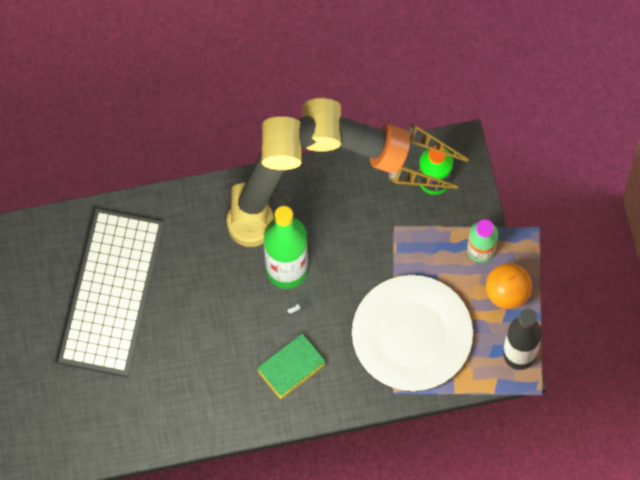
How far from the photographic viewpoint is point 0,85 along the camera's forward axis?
18.805 feet

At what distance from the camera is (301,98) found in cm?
571.8

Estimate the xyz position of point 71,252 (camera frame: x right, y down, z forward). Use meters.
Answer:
(-0.456, 0.023, 4.915)

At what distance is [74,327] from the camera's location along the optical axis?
4851mm

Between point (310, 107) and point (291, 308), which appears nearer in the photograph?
point (310, 107)

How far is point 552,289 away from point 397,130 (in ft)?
3.555

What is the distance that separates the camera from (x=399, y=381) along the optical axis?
481.7 centimetres

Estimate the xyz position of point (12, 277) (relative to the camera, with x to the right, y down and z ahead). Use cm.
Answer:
(-56.3, 6.9, 490.1)

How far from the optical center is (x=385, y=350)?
4.847 meters

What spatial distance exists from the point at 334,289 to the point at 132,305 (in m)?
0.369

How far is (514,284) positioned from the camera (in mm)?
4811

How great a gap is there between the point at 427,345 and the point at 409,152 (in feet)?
1.234

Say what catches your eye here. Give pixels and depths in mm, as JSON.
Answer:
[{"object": "bottle", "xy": [435, 169], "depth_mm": 4848}]

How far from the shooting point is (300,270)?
4821mm

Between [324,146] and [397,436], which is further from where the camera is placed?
[397,436]

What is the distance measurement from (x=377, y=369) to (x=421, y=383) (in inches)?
3.28

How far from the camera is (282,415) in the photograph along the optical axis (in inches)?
189.50

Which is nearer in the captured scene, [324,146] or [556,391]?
[324,146]
